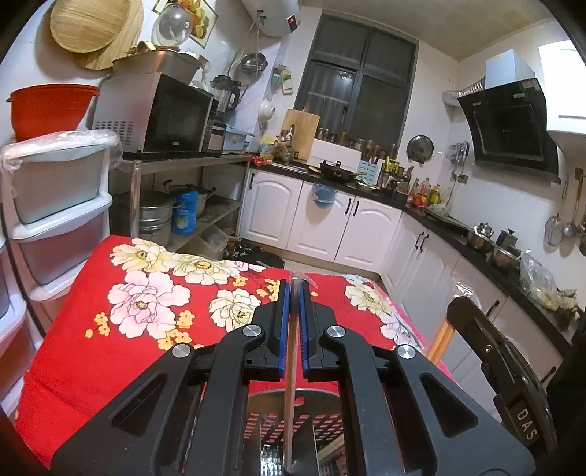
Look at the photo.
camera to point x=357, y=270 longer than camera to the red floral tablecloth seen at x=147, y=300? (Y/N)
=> Y
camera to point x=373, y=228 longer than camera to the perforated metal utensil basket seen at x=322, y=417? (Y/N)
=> Y
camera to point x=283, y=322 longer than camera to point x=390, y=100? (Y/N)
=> N
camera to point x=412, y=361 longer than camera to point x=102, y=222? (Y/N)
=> N
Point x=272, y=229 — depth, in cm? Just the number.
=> 181.2
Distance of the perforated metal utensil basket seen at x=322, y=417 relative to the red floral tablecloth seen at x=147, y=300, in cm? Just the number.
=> 35.1
